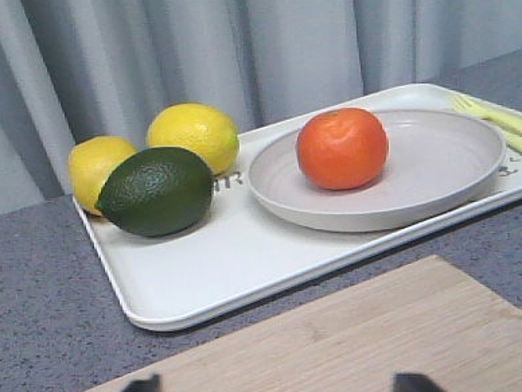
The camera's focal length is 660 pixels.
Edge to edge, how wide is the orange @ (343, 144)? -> 0.07 m
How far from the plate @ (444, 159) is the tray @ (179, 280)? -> 0.25 m
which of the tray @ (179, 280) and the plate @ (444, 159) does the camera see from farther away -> the plate
